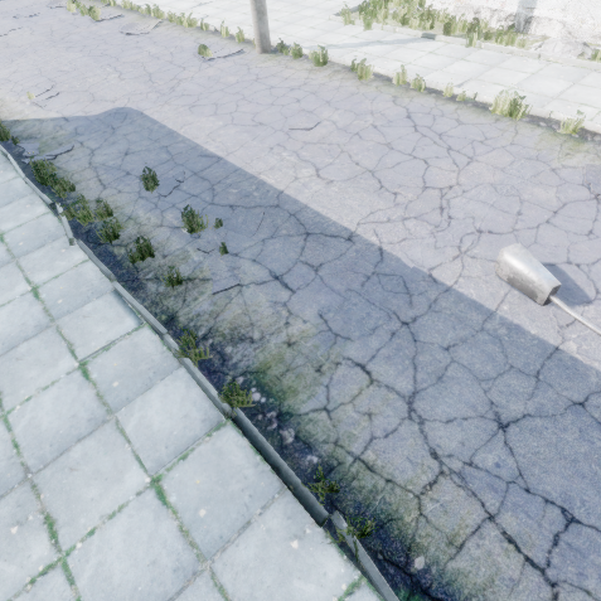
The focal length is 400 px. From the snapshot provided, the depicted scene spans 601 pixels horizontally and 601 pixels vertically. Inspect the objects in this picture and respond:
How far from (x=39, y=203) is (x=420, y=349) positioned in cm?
779

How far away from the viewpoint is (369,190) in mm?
7428

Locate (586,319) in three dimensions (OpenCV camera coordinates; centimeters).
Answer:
(344, 22, 504)

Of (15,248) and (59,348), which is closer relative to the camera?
(59,348)

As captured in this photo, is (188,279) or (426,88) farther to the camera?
(426,88)

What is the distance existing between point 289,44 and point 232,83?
2961 mm

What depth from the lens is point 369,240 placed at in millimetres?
6534

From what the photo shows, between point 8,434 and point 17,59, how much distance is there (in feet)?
53.6

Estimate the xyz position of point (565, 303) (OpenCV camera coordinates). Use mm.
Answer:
(3466, 23, 5472)

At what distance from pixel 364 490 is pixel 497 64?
1154cm

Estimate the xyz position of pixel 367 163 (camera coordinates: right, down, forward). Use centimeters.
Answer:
(132, -276, 806)

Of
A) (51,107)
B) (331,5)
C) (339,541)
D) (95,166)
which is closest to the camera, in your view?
(339,541)

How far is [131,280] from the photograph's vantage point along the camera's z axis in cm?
626

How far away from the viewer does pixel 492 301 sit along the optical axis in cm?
555

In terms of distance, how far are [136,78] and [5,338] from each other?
10.0m

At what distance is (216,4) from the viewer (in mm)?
17766

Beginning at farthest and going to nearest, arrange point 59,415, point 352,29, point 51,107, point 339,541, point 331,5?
point 331,5
point 352,29
point 51,107
point 59,415
point 339,541

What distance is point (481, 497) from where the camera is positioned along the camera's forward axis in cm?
400

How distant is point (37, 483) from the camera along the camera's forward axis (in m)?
4.28

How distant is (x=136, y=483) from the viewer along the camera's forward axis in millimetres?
4233

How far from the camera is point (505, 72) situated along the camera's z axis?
34.3 feet

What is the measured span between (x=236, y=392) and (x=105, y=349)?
2.16 metres
